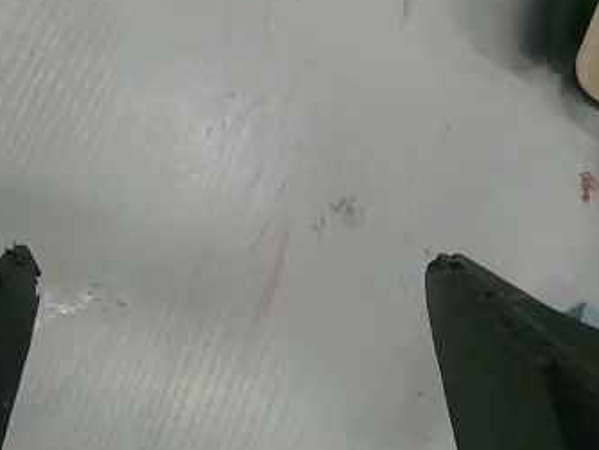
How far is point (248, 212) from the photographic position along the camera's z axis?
257mm

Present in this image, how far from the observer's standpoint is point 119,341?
0.239 metres

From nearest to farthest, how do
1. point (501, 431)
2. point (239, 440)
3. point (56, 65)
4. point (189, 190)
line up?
point (501, 431) < point (56, 65) < point (189, 190) < point (239, 440)

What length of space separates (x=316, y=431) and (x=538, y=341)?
201mm

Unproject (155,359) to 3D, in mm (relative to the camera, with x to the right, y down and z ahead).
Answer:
(-51, 47, 246)

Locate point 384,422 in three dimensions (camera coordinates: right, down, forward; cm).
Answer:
(3.6, 8.3, 30.3)

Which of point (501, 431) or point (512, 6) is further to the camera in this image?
point (512, 6)

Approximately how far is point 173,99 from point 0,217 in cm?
6.8

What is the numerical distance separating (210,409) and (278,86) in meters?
0.121

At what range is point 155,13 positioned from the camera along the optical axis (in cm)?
22.8

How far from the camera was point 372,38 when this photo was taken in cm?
27.3

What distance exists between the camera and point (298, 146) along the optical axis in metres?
0.263

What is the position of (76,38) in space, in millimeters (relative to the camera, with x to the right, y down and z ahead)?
(-71, -59, 217)

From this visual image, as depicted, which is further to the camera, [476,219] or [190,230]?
[476,219]

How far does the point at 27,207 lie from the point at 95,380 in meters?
0.064

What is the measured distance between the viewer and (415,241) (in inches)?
11.75

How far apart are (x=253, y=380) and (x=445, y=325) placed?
14.0cm

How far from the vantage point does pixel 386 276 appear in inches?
11.54

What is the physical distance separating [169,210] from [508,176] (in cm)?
16.1

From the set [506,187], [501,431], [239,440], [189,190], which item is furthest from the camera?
[506,187]

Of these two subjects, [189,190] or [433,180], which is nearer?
[189,190]

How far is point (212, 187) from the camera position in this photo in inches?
9.77

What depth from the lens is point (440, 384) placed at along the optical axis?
1.039 feet
